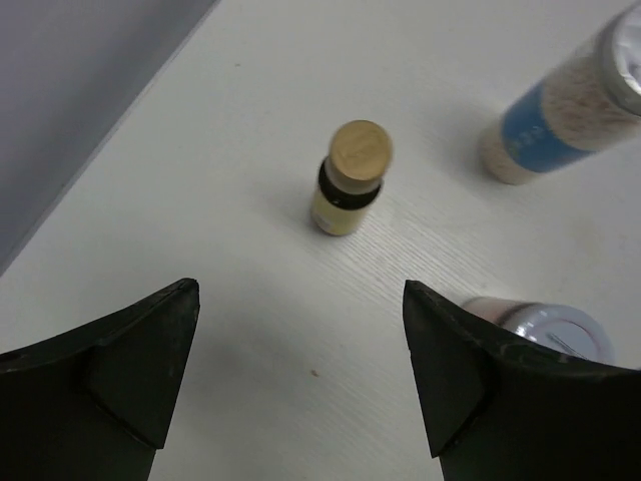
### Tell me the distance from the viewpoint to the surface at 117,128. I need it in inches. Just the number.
13.0

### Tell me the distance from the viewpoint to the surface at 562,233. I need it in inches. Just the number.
12.6

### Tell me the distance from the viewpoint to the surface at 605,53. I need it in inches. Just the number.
7.3

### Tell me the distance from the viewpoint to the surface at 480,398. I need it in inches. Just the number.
3.1

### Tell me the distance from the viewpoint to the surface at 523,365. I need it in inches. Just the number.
2.7

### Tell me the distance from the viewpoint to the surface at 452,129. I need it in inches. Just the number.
12.9

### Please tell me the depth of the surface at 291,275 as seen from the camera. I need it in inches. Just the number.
12.5

